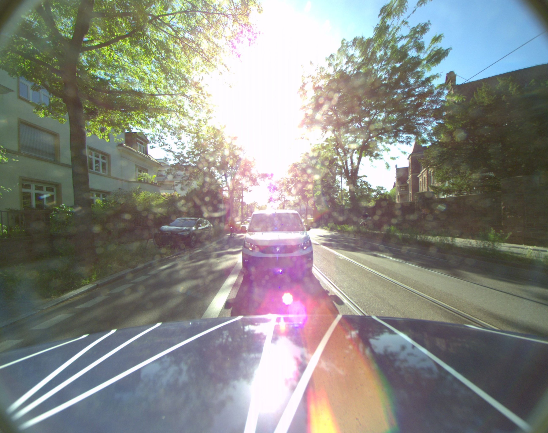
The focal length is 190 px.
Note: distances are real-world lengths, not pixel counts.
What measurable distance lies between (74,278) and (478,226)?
15.7m

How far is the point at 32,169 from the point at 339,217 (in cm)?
2842

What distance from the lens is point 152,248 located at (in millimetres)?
8083

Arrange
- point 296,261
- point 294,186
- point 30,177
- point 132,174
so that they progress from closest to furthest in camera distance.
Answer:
point 296,261, point 30,177, point 132,174, point 294,186

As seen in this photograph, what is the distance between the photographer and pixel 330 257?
25.4 ft

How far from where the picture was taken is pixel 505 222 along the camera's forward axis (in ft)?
27.2

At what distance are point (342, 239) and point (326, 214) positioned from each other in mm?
20504

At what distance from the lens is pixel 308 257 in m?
4.44

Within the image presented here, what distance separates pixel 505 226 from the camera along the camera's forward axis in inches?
326

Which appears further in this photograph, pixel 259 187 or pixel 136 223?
pixel 259 187

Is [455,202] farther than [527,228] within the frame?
Yes

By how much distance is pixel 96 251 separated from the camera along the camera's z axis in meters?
5.88

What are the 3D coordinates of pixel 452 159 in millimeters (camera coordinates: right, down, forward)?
(12185, -4061, 13179)

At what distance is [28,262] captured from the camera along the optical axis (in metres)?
6.64

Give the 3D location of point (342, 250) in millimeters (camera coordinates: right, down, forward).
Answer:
(3283, 1531, 9419)

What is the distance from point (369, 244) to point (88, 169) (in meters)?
20.3

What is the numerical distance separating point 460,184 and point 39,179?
30693 millimetres

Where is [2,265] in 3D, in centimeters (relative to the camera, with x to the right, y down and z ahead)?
(-849, 144, 600)

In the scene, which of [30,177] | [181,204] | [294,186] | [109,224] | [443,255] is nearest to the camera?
[443,255]

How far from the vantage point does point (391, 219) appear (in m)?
15.9

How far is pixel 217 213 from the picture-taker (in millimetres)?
31596

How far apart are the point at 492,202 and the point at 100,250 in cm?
1613

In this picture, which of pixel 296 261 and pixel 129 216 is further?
pixel 129 216
